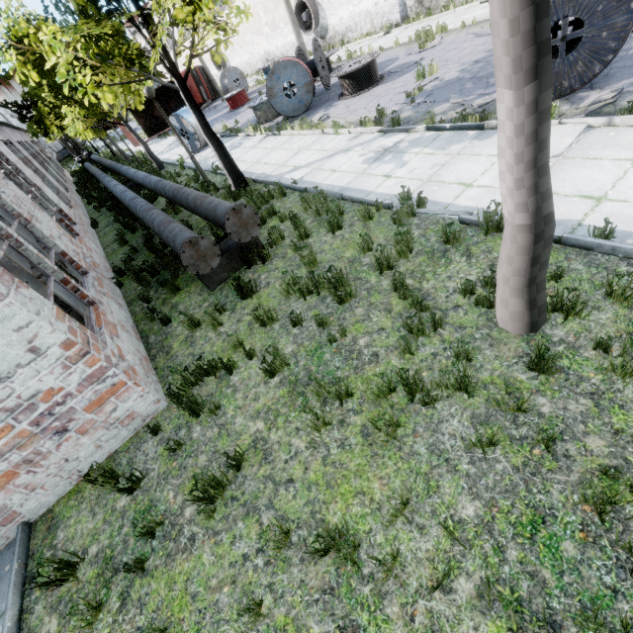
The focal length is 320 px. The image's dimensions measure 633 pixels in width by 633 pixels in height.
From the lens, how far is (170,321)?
6762mm

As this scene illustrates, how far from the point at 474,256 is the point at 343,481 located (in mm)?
3590

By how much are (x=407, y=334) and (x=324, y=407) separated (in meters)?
1.38

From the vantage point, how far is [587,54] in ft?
20.0

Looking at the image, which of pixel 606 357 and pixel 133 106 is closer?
pixel 606 357

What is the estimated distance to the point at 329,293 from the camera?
213 inches

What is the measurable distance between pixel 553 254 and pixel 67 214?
587 inches

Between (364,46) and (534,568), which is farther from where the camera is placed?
(364,46)

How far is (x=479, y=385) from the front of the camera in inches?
135

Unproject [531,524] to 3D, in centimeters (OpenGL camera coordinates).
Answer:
(173, -168, -255)

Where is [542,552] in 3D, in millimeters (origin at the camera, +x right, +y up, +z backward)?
(1729, -1805, -2422)

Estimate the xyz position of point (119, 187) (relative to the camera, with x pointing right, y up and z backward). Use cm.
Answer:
(-794, 519, -1273)

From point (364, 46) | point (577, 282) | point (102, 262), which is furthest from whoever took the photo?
point (364, 46)

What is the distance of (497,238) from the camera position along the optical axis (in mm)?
4734

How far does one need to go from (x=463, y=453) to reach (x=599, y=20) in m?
8.09

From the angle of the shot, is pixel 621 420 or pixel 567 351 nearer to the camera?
pixel 621 420

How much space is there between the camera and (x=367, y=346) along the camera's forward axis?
14.3 ft

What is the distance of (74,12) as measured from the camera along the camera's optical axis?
7211 mm

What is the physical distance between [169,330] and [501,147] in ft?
20.7

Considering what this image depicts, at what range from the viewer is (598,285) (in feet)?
12.0

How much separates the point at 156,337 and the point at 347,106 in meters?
11.5

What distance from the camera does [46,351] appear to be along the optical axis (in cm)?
386

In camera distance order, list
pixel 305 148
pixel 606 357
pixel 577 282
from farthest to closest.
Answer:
pixel 305 148 > pixel 577 282 > pixel 606 357
